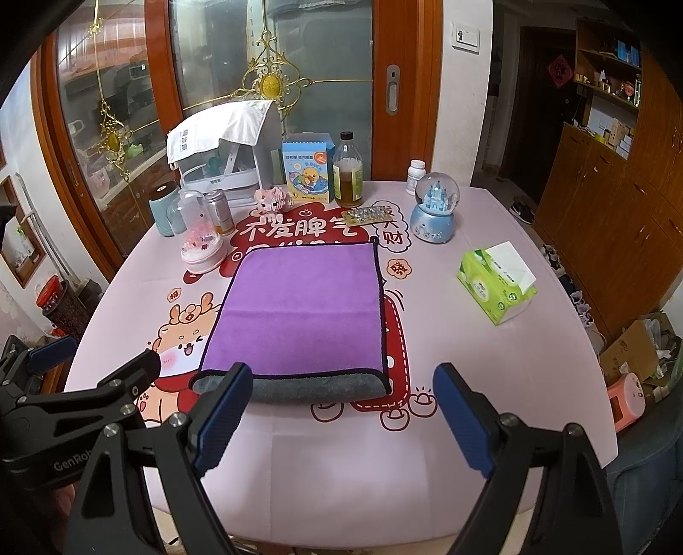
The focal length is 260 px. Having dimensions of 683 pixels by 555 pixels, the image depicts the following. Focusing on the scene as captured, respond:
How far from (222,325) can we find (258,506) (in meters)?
0.30

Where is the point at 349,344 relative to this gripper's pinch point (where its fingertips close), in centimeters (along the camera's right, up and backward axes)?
(1.0, -4.1, -26.5)

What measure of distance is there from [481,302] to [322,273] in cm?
30.4

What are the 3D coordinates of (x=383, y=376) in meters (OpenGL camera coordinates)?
(0.055, -0.111, -0.337)

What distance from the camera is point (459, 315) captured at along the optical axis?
429 millimetres

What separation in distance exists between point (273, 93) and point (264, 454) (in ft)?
2.80

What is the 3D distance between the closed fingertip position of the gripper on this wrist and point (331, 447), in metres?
0.23

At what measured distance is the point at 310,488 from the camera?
0.847 ft

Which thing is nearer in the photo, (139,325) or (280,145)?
(139,325)

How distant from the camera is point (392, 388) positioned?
1.143ft

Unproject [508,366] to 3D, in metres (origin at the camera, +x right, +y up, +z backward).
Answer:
(0.273, -0.121, -0.356)

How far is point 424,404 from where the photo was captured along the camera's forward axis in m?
0.33

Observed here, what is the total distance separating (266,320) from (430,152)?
69.6 cm

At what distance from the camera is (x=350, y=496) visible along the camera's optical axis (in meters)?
0.25

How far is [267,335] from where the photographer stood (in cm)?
40.7

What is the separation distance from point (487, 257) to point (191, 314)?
1.864ft

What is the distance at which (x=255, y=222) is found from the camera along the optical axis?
635 mm

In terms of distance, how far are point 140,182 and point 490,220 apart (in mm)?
1289

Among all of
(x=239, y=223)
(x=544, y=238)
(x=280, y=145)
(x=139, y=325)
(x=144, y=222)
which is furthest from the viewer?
(x=544, y=238)

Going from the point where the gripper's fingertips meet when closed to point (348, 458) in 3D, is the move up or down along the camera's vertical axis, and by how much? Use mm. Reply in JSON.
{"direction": "down", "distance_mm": 173}

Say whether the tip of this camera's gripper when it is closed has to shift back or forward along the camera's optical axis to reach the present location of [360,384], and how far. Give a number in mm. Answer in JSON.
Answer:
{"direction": "forward", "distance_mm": 203}

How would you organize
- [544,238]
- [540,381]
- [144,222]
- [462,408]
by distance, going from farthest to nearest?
[544,238] > [144,222] > [540,381] > [462,408]

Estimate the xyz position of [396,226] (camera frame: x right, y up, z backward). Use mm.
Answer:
(129, 159, -603)

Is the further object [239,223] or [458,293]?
[239,223]

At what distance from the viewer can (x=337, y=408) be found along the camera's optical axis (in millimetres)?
332

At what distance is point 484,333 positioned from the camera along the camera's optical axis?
401 mm

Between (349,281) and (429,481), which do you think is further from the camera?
(349,281)
